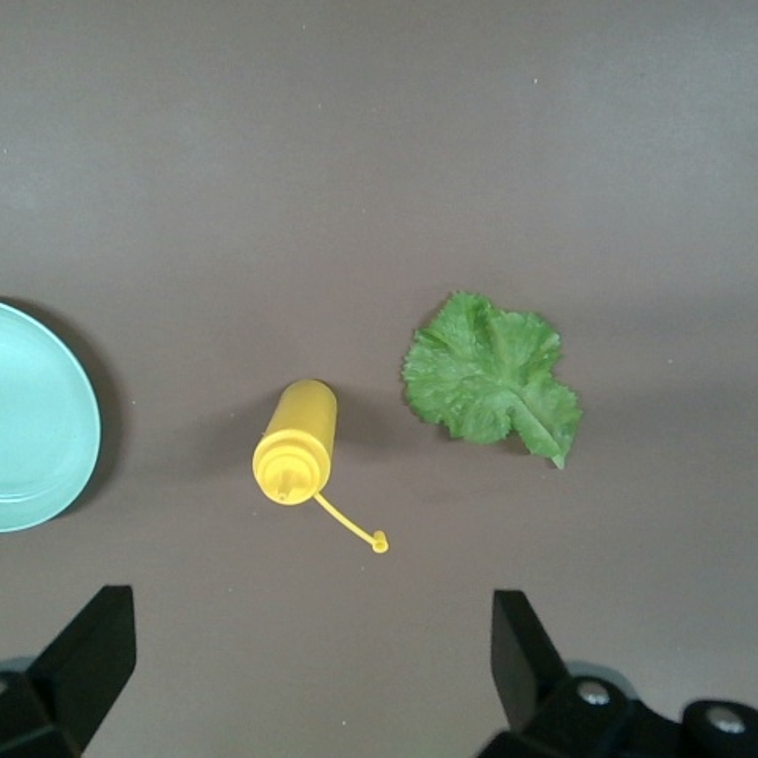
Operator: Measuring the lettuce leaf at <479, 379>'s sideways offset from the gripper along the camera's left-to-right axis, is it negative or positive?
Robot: positive
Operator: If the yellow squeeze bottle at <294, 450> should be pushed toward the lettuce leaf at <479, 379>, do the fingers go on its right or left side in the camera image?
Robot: left
